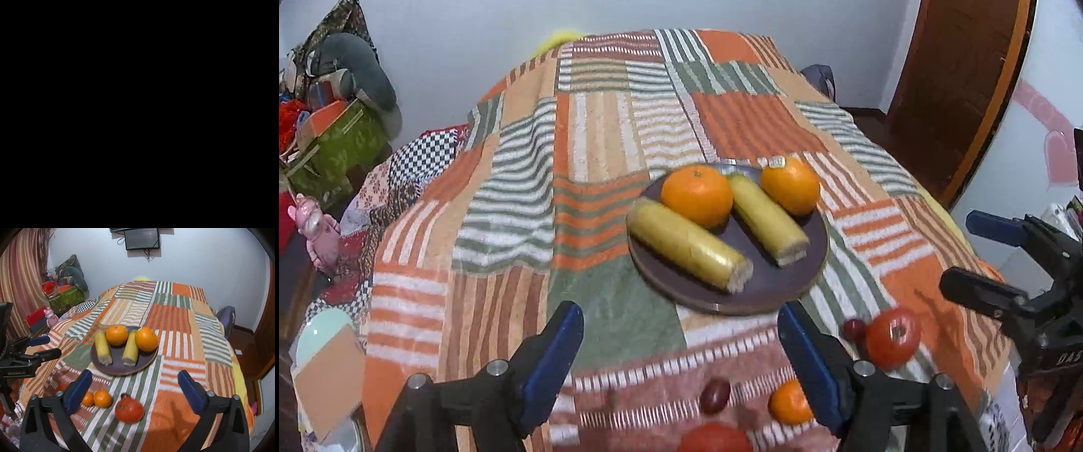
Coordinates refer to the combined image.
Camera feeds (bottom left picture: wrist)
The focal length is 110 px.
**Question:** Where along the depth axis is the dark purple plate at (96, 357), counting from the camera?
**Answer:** 11.0 inches

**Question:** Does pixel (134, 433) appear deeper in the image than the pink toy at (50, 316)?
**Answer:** no

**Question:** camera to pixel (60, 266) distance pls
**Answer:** 40.0 inches

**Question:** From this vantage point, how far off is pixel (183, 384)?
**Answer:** 3.6 inches

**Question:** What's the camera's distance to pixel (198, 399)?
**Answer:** 2.4 inches

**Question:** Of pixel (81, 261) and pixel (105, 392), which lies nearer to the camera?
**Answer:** pixel (105, 392)

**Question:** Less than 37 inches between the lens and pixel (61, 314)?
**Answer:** no

